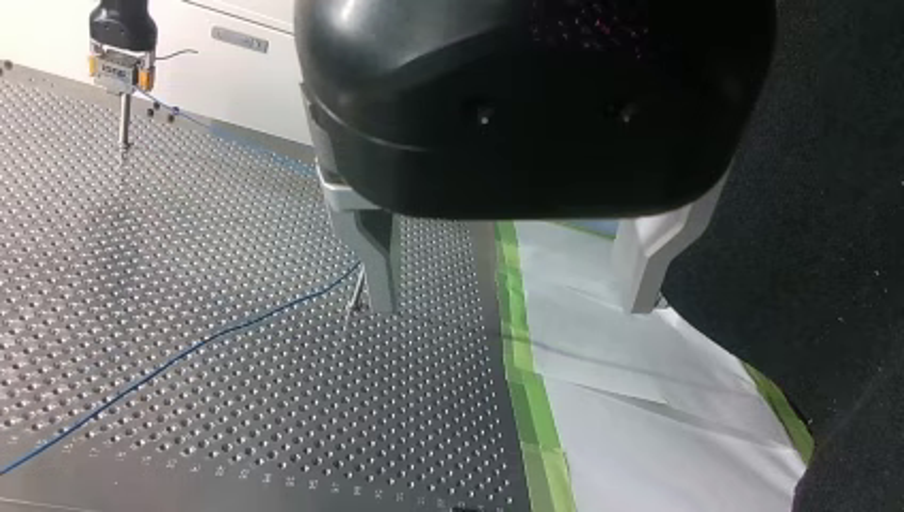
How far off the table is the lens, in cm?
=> 49.4 centimeters
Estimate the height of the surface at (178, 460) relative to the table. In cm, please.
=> 0.0 centimeters
